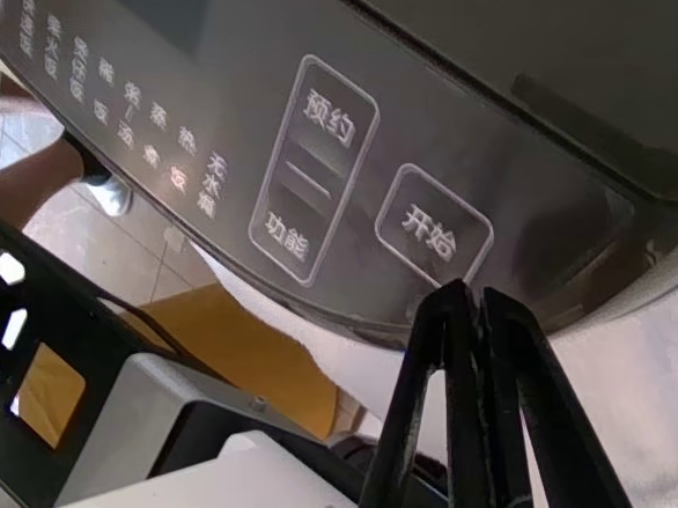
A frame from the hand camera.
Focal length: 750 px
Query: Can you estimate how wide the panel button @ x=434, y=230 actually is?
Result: About 2.3 centimetres across.
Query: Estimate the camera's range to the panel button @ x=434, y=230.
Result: I'd estimate 14.8 centimetres.
